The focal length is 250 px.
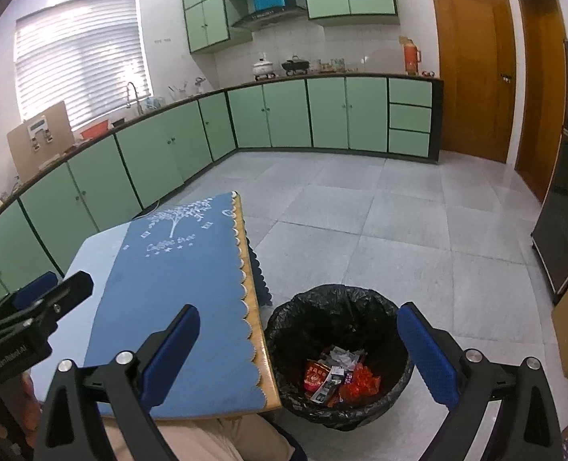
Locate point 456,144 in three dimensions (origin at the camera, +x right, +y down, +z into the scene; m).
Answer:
(1.835, -0.946, 2.038)

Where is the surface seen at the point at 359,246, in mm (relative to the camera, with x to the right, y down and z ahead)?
(375, 79, 1180)

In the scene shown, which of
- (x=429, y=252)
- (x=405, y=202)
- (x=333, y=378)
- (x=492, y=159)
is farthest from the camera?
(x=492, y=159)

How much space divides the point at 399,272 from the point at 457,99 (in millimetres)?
2108

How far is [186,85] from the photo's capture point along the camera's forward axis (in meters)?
2.43

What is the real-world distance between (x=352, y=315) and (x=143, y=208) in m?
1.87

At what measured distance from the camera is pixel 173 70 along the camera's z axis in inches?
86.57

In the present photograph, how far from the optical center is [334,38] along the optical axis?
6.482 ft

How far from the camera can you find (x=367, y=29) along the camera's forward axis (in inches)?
69.69

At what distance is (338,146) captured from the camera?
2223mm

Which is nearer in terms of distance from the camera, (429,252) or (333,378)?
(333,378)

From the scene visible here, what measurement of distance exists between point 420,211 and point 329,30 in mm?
2137

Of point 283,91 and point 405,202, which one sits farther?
point 283,91

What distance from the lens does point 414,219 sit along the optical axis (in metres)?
1.28

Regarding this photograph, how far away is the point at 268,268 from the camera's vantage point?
1.16 m

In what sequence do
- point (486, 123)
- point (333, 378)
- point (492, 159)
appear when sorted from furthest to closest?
point (492, 159) > point (486, 123) > point (333, 378)

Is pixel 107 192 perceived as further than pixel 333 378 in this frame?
Yes

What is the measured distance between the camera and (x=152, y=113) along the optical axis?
65.60 inches

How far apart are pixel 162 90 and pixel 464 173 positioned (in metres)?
3.16

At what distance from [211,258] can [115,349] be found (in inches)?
10.32

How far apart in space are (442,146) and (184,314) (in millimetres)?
2850

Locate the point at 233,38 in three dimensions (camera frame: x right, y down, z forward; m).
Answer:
(-0.594, -2.138, 2.075)

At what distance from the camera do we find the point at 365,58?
1987 mm
